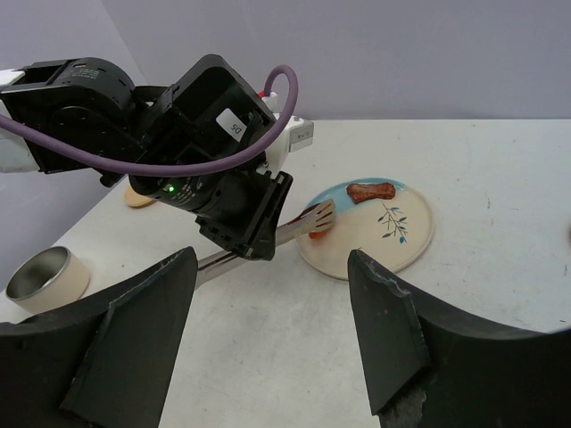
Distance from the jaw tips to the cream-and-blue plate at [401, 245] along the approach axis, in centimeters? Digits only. 19.9
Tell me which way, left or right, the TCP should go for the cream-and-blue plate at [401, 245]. right
